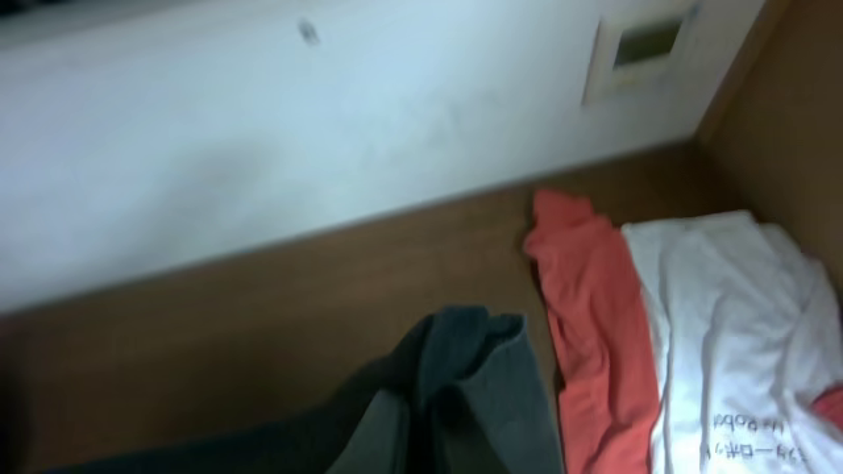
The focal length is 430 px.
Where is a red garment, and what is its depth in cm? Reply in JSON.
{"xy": [574, 244], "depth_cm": 62.7}
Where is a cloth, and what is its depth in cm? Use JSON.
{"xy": [440, 410], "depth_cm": 7.2}
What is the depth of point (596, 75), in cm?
58.8
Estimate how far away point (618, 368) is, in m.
0.524
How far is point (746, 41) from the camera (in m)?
0.597
